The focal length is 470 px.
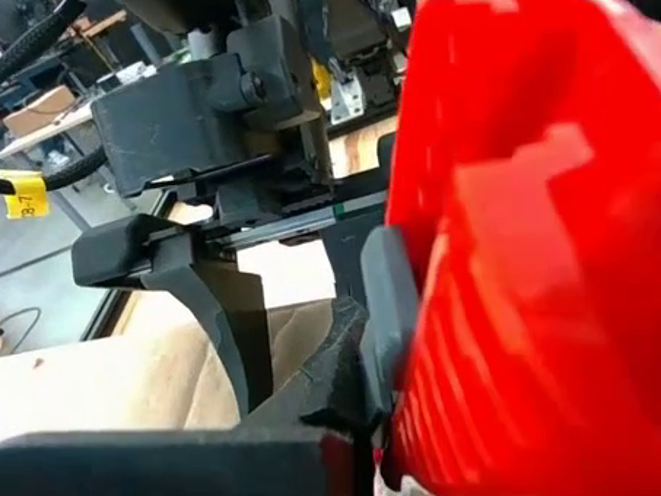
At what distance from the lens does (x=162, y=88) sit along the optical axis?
0.157 m

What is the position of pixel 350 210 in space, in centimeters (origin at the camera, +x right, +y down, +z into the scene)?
(0.9, -1.6, 20.4)

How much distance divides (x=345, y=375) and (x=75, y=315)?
8.150 ft

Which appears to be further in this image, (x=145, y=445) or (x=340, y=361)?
(x=340, y=361)

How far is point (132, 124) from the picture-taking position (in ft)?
0.537

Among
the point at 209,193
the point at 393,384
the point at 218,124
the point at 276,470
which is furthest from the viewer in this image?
the point at 209,193

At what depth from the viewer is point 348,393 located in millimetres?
69

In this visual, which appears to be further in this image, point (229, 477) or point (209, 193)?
point (209, 193)

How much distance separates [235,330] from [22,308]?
2755mm

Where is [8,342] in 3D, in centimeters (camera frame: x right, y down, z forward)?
(-152.1, 44.5, 228.6)

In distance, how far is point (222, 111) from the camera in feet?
0.504

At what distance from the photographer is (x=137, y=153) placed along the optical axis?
0.166 metres

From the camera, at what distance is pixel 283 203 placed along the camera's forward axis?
0.209m

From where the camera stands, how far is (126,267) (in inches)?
8.08

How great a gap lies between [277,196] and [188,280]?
0.170 ft

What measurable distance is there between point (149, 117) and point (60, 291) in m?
2.669

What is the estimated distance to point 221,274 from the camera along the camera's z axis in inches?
8.41

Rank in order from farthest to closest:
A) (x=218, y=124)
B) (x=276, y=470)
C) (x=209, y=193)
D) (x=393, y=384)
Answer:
(x=209, y=193), (x=218, y=124), (x=393, y=384), (x=276, y=470)

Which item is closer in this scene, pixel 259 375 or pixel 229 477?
pixel 229 477

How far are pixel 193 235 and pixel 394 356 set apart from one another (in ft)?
0.507

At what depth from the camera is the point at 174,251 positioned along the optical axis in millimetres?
205

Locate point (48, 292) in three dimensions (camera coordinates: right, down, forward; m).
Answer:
(-1.455, 0.231, 2.500)

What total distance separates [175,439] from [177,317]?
45.2 cm
